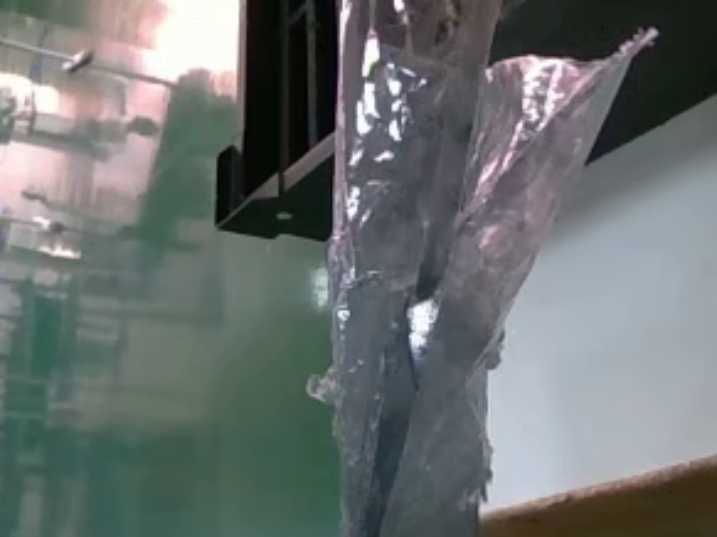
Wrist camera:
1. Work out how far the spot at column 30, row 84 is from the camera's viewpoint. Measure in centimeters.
631 centimeters
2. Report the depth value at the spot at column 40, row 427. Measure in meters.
4.97 meters
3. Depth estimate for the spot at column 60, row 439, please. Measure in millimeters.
4607 millimeters
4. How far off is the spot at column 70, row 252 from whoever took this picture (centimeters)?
500 centimeters
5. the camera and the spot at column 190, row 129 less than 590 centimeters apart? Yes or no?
yes
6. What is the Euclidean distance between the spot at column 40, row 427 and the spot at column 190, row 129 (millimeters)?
2089 millimeters
